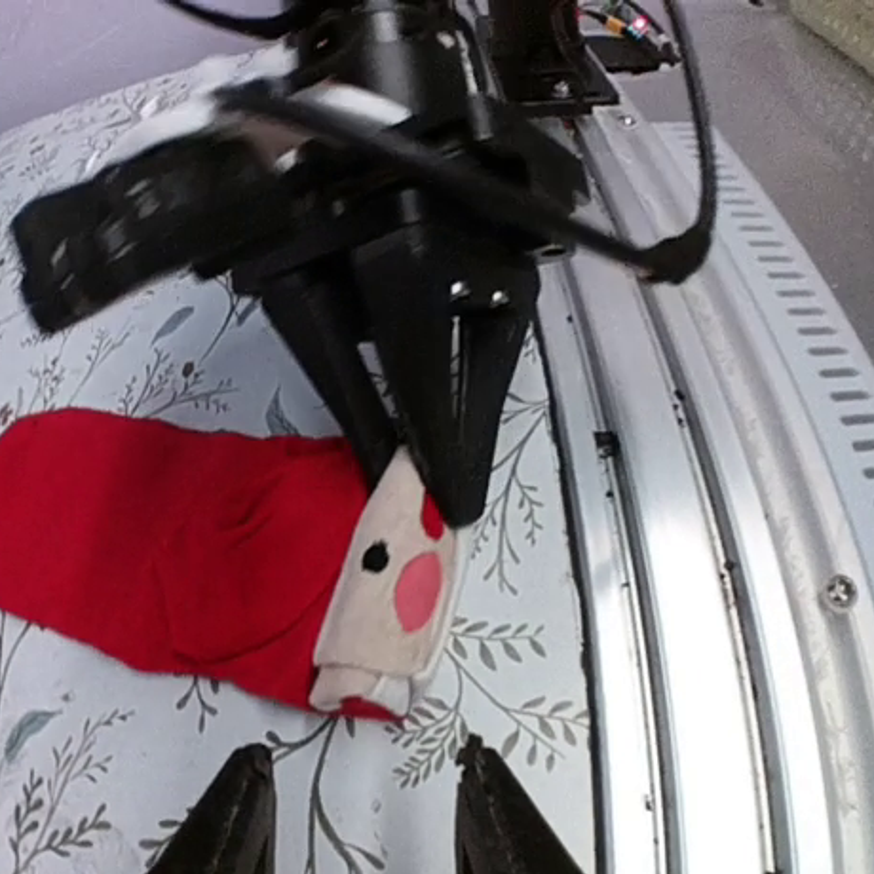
**How much more must the gripper move forward for its fingers to be level with the cuff @ (396, 580)?**
6 centimeters

**Are the gripper and the cuff @ (396, 580) aligned to within 3 centimeters? (yes/no)**
Yes

